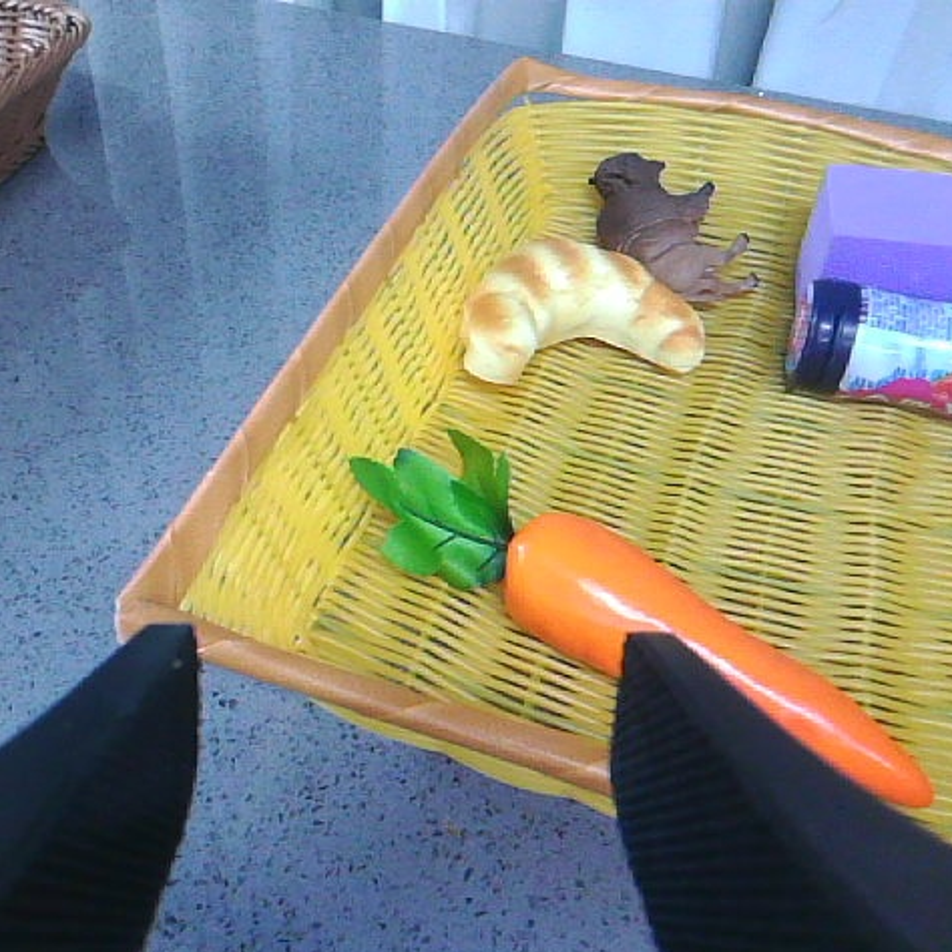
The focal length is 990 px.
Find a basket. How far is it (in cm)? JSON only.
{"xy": [878, 537], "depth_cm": 37.4}
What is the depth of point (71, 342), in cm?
45.2
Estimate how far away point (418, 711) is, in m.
0.234
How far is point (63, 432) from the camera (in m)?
0.413
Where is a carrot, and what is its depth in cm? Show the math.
Pixel: (583, 587)
Edges: (353, 458), (913, 757)
Apparent size = √((913 - 353)² + (757 - 458)²) = 635 px
True size ≈ 19.1 cm
Depth = focal length · true size / apparent size = 990 · 19.1 / 635 = 29.8 cm
